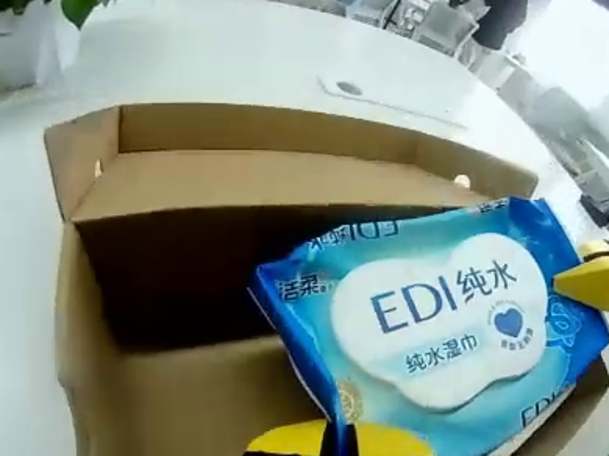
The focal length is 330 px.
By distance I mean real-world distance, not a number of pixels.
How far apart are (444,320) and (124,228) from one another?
13.8cm

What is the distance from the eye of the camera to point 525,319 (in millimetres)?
121

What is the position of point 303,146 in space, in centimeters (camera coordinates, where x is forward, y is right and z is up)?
(29.8, -0.2, 7.6)

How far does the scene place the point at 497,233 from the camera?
15.2cm

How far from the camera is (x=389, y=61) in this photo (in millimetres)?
662

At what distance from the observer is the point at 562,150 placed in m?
2.113

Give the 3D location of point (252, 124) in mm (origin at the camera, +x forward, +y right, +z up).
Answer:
(272, -46, 90)

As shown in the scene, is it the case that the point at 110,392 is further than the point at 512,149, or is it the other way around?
the point at 512,149

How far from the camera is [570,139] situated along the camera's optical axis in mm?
2131

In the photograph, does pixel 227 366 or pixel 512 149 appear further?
pixel 512 149

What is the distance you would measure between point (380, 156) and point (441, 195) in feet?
0.433

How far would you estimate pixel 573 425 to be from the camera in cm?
11.5

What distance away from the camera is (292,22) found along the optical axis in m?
0.669

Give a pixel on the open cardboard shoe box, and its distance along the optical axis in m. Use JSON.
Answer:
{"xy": [139, 378], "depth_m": 0.155}

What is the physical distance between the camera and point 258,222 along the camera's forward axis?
0.148 m

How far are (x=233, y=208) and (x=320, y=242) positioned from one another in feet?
0.132

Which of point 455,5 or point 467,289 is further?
point 455,5
